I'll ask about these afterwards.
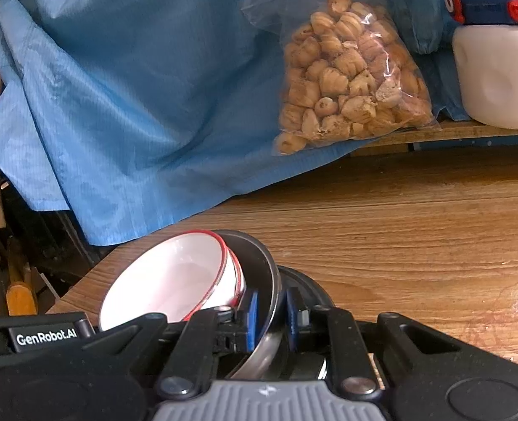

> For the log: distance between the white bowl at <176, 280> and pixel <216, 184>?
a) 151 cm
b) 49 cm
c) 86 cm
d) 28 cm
d
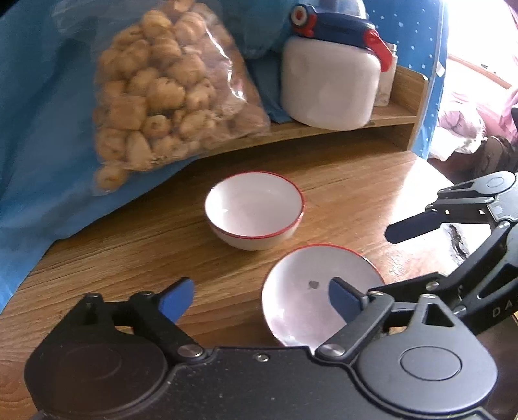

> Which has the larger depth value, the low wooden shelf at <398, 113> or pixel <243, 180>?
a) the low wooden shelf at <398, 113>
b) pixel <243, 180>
a
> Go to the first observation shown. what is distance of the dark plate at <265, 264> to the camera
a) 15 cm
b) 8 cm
a
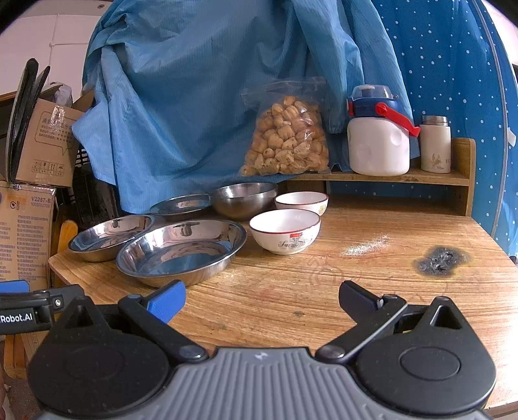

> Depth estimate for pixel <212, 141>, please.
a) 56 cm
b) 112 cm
a
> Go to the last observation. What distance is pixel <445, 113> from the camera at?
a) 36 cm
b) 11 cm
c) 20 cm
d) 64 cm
a
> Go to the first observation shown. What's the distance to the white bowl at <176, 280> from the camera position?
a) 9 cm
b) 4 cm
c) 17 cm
c
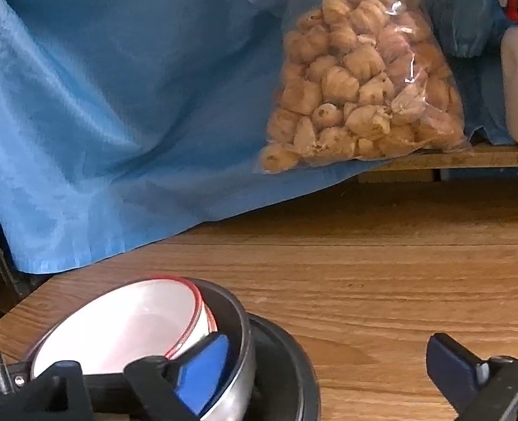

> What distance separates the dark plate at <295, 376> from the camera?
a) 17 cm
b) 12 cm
a
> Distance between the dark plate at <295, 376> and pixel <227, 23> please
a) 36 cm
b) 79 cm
a
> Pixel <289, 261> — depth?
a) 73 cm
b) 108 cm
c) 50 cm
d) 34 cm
d
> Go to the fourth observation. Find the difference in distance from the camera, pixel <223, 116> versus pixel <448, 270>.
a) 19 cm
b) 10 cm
a
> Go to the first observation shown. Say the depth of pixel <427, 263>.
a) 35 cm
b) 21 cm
b
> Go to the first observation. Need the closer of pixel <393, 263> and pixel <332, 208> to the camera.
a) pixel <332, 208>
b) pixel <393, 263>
b
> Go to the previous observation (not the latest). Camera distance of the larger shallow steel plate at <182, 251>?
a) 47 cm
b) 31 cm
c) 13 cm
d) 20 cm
b
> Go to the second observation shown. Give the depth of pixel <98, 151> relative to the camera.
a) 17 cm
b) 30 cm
a
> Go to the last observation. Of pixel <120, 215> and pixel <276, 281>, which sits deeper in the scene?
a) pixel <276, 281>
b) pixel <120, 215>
b
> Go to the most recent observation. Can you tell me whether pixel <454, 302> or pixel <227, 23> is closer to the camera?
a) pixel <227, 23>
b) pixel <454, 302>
b
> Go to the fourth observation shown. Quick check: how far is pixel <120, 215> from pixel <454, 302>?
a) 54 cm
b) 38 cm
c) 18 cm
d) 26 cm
b
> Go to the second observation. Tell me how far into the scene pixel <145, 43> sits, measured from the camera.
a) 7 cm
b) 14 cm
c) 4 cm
b
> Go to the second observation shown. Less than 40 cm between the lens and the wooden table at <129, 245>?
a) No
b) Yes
b
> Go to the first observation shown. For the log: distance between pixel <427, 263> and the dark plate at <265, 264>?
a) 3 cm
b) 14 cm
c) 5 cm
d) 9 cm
b
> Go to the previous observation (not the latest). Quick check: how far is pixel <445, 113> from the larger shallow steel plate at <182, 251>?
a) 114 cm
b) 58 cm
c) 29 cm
b
